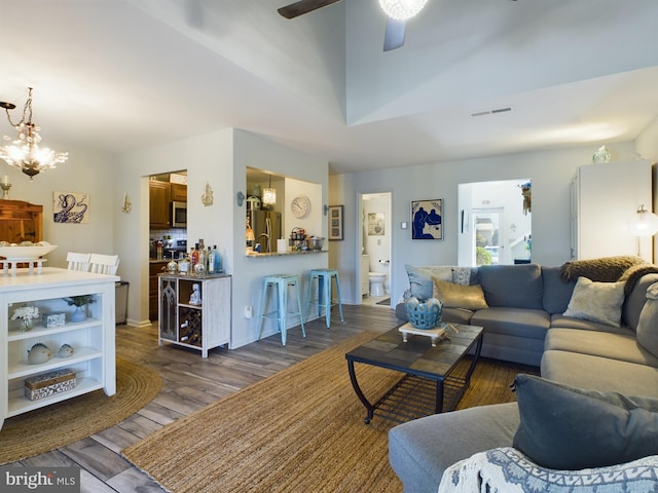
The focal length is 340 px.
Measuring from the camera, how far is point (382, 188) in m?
5.91

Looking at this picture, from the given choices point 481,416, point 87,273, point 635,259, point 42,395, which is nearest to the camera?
point 481,416

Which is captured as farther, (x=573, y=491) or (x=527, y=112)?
(x=527, y=112)

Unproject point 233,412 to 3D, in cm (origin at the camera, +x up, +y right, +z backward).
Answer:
(-110, -63, -228)

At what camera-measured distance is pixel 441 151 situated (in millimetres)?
4727

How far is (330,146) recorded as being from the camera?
14.5ft

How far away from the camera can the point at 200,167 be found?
154 inches

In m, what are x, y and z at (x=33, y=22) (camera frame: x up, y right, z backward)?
(1.21, -1.60, -1.85)

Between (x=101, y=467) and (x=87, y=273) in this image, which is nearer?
(x=101, y=467)

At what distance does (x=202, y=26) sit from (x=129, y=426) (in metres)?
2.49

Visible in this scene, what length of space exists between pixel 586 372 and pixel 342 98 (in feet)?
10.2

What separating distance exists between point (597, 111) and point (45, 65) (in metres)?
4.51

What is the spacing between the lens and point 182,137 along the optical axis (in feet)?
13.2

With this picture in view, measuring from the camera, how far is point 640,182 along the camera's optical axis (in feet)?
11.6

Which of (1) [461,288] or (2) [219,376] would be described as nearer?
(2) [219,376]

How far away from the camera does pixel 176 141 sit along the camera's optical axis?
416 cm

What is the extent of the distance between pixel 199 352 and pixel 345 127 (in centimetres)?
282

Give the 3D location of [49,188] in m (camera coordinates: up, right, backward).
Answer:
(0.72, -3.45, -4.24)

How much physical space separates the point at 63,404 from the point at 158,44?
8.18 feet

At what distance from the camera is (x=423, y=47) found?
3.22 meters

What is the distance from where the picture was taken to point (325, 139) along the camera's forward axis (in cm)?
411

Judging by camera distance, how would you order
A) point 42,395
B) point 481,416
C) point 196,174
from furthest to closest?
point 196,174 → point 42,395 → point 481,416

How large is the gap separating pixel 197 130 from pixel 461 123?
2.81m
